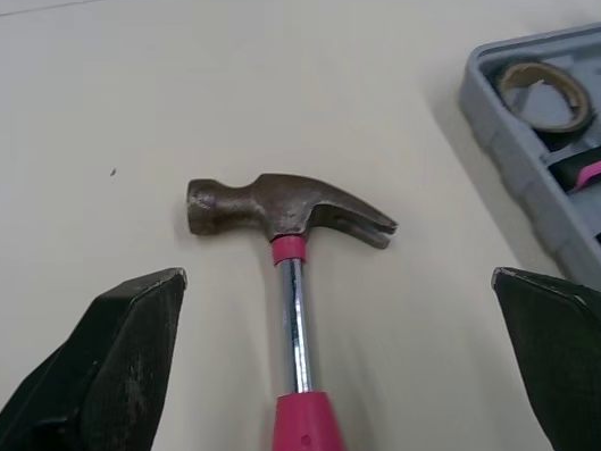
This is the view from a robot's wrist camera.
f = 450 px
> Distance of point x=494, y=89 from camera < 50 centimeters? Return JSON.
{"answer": true}
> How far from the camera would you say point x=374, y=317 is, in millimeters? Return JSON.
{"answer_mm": 156}
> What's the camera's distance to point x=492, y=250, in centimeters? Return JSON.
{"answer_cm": 16.8}
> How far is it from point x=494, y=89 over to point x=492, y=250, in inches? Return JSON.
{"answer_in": 2.9}
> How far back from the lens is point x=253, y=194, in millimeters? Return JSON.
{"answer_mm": 163}
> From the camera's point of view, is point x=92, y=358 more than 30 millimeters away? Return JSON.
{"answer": true}
